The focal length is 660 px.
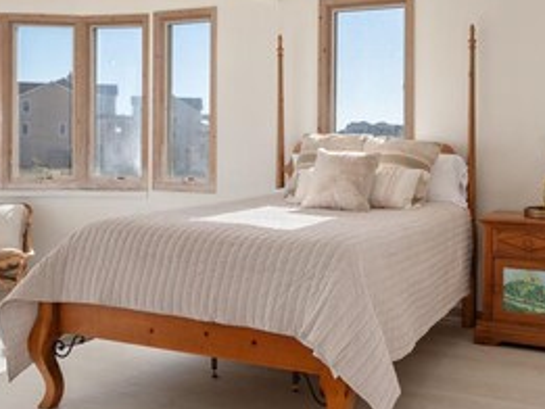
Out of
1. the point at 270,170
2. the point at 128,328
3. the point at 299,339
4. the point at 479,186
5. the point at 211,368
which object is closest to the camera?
the point at 299,339

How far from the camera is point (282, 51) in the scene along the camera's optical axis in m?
5.23

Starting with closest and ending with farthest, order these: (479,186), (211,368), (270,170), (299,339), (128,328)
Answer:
1. (299,339)
2. (128,328)
3. (211,368)
4. (479,186)
5. (270,170)

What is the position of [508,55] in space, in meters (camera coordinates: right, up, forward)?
(1.64, 1.03, 4.32)

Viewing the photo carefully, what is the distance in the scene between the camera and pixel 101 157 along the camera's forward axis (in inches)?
244

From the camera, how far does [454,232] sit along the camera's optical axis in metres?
3.95

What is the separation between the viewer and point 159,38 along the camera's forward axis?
5826 mm

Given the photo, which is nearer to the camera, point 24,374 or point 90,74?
point 24,374

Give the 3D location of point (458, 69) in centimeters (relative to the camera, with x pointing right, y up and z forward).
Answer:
(133, 96, 453)

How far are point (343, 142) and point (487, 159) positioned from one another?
103 cm

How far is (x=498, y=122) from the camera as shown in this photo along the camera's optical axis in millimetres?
4403

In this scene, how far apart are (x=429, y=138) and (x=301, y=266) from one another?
235 cm

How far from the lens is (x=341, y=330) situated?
2.55 meters

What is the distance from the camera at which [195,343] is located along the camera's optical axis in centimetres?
297

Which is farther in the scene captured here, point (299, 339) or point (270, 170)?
point (270, 170)

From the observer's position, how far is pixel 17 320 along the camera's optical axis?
3328 mm

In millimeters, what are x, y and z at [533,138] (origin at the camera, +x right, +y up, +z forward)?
(1783, 445, 4283)

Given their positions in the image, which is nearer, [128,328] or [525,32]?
[128,328]

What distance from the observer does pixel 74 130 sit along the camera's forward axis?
20.3 feet

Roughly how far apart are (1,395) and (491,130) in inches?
129

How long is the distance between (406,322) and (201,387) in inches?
46.5

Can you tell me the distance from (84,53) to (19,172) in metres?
1.21

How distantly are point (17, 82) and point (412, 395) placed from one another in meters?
4.61
